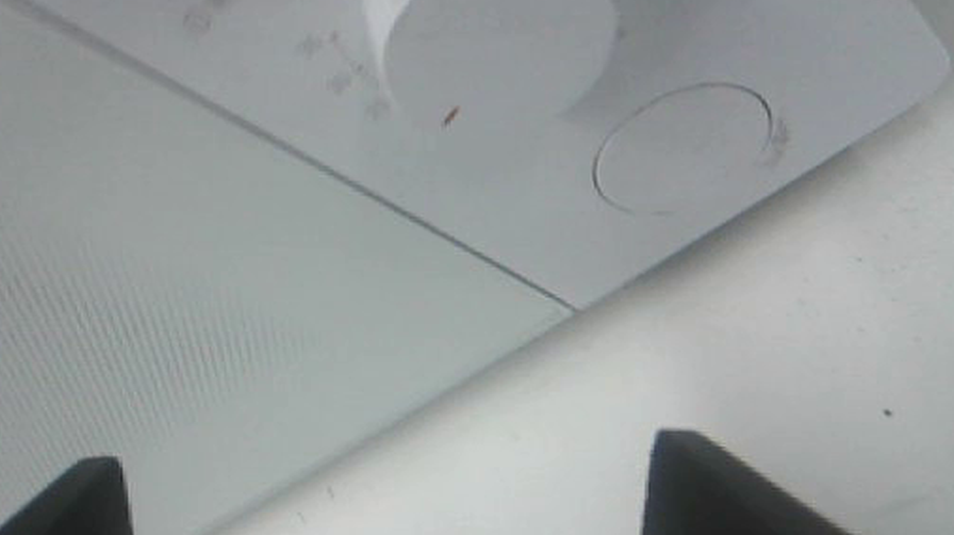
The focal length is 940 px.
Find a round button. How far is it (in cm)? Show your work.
Pixel: (689, 151)
Opposite edges: (597, 164), (769, 135)
Apparent span = sqrt((769 - 597)**2 + (164 - 135)**2) = 174 px
Physical span ~ 3.4 cm
Depth = focal length * physical span / apparent span = 940 * 3.4 / 174 = 18.4 cm
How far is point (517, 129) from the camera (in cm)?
15.5
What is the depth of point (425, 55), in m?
0.14
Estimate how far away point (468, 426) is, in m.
0.26
